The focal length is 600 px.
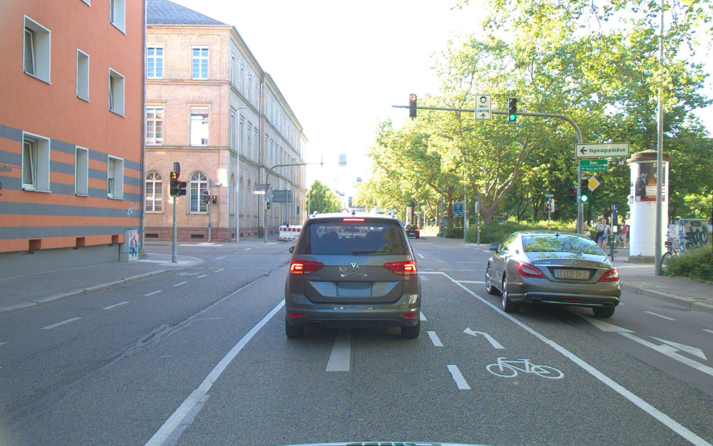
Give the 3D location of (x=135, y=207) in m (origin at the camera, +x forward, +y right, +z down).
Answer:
(22.09, -8.37, -0.41)

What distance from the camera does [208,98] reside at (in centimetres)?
3975

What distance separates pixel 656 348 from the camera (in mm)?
7603

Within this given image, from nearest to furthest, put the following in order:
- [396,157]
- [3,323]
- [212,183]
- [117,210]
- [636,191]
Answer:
[3,323]
[117,210]
[636,191]
[212,183]
[396,157]

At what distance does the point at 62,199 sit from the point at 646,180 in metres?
20.6

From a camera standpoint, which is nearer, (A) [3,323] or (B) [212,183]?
(A) [3,323]

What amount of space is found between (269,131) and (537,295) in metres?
48.6

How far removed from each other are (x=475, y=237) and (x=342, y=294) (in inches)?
1650

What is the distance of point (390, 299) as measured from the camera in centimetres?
730

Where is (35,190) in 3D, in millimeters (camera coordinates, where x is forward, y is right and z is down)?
(15142, -8241, -684)

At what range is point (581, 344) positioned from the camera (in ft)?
25.5

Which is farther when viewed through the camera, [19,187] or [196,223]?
[196,223]

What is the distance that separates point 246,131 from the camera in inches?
1805

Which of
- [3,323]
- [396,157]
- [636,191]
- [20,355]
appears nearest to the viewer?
[20,355]

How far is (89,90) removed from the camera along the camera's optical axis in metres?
18.3

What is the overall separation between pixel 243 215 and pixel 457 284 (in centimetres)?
3186

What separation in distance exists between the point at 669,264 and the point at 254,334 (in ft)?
46.6

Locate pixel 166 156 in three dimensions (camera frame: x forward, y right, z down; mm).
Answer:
(39699, -12953, -3986)

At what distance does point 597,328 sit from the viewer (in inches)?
358

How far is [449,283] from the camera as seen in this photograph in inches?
596

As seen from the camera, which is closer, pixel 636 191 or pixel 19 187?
pixel 19 187

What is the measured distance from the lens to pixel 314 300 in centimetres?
721

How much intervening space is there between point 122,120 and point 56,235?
227 inches
